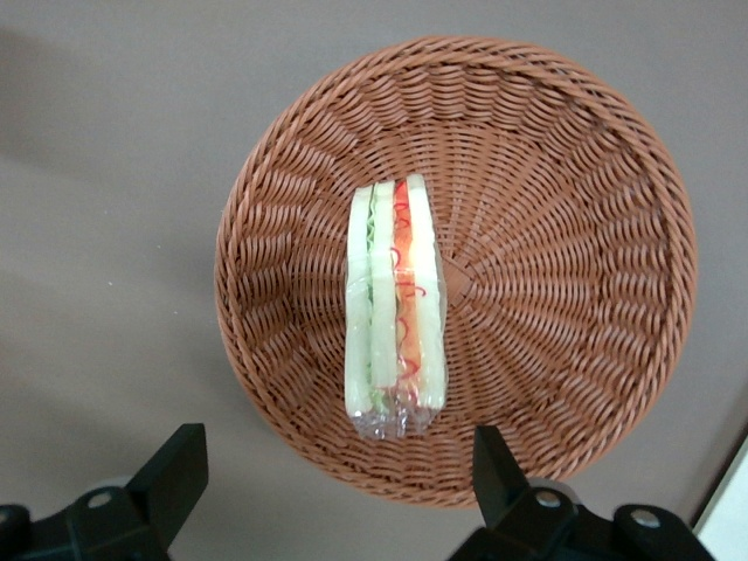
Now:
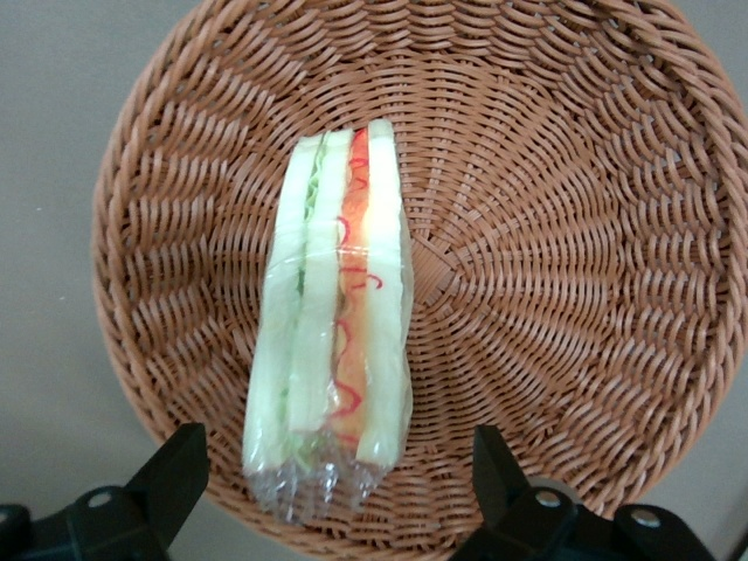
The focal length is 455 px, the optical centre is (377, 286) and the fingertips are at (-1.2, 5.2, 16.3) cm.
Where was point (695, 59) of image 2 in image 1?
[636, 127]
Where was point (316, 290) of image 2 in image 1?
[382, 299]
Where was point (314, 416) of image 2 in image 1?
[391, 377]
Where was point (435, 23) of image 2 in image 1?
[451, 103]
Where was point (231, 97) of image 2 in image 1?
[307, 162]
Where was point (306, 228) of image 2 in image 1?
[370, 256]
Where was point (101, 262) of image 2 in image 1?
[220, 283]
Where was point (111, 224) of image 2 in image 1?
[230, 258]
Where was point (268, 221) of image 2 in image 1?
[332, 249]
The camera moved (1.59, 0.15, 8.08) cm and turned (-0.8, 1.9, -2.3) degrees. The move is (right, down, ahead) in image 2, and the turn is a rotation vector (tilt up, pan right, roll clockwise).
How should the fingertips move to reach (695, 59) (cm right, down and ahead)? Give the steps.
In image 1: (636, 127)
Lens distortion: small
With the camera's turn undone = (636, 127) rotated by (0.8, -1.9, 2.3) degrees = (624, 133)
Parallax in y = 133 − 59 = 74 px
Pixels from centre = 133 − 286 = -153 px
Depth = (focal length × move down − pixels from centre × move ahead) / parallax = (455 × 0.15 − (-153) × 8.08) / 74 = (68.25 − (-1236.24)) / 74 = 1304.49 / 74 = 17.6 cm
Right of the camera = (x − centre x) × depth / focal length = (695 − 377) × 17.6 / 455 = 12.3 cm
Down from the camera = (y − centre y) × depth / focal length = (59 − 286) × 17.6 / 455 = -8.8 cm
From the fingertips = (right, down, depth) − fingertips = (12.3, -8.8, 17.6) − (-1.2, 5.2, 16.3) = (13.5, -14.0, 1.3) cm
Would the fingertips close on that exact spot? no
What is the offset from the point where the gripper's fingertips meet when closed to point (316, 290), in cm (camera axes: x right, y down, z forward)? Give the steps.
In image 1: (382, 299)
Lens distortion: small
With the camera's turn undone = (382, 299) rotated by (0.8, -1.9, 2.3) degrees = (367, 293)
Parallax in x = 367 − 316 = 51 px
Pixels from centre = 367 − 377 = -10 px
Depth = (focal length × move right − pixels from centre × move ahead) / parallax = (455 × 1.59 − (-10) × 8.08) / 51 = (723.45 − (-80.8)) / 51 = 804.25 / 51 = 15.8 cm
Right of the camera = (x − centre x) × depth / focal length = (316 − 377) × 15.8 / 455 = -2.1 cm
Down from the camera = (y − centre y) × depth / focal length = (290 − 286) × 15.8 / 455 = 0.1 cm
From the fingertips = (right, down, depth) − fingertips = (-2.1, 0.1, 15.8) − (-1.2, 5.2, 16.3) = (-0.9, -5.1, -0.5) cm
Would the fingertips close on that exact spot? no
